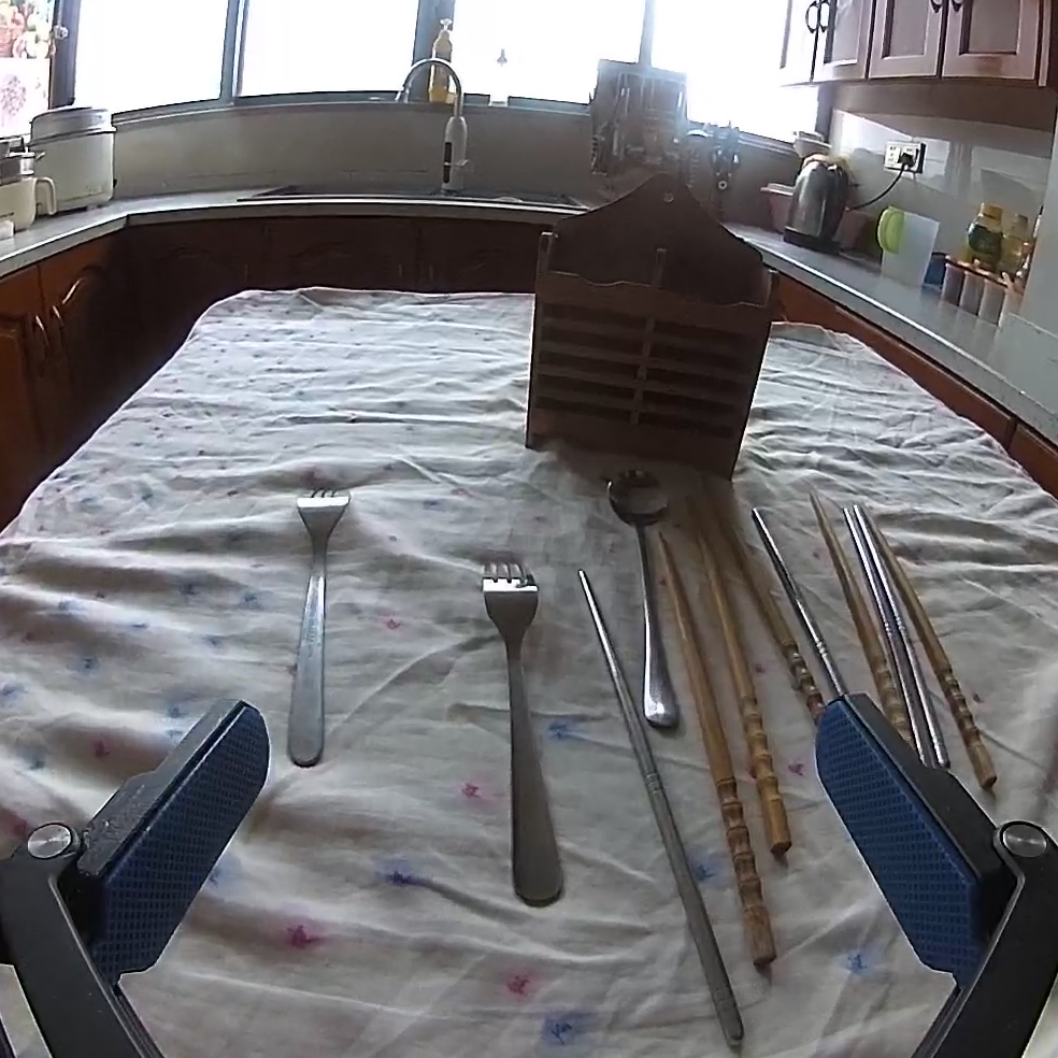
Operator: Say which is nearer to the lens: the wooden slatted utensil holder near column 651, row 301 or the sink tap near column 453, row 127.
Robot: wooden slatted utensil holder
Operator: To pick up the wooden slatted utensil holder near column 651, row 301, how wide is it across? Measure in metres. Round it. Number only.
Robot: 0.14
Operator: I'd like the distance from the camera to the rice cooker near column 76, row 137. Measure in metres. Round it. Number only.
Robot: 1.22
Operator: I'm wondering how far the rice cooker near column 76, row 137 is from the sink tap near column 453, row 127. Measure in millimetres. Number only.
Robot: 1039
